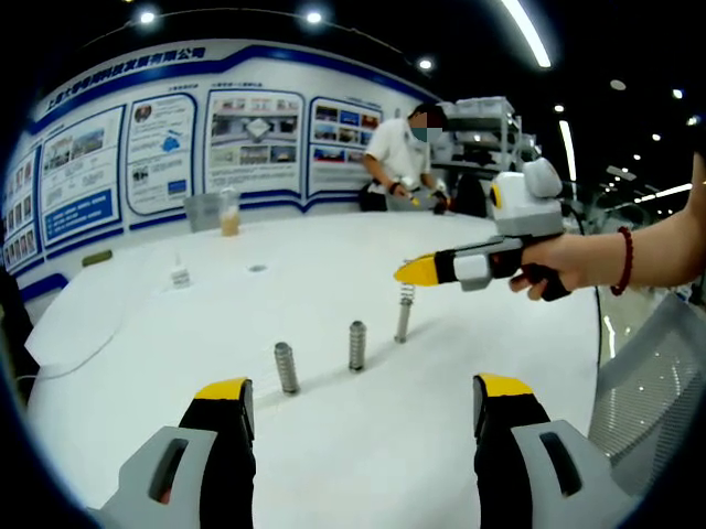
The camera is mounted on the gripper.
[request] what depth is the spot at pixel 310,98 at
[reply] ~187 cm
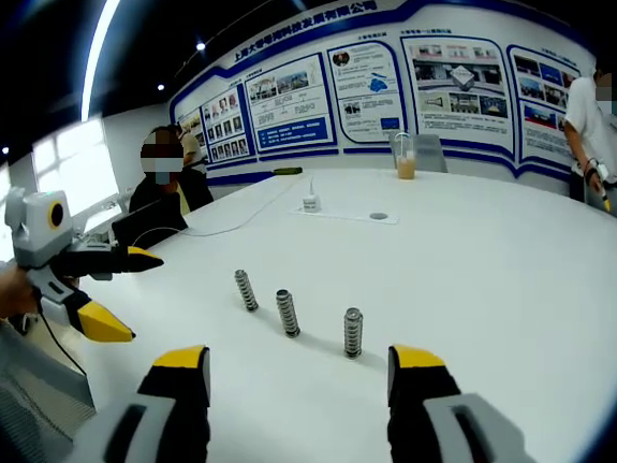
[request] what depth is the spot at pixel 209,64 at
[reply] ~262 cm
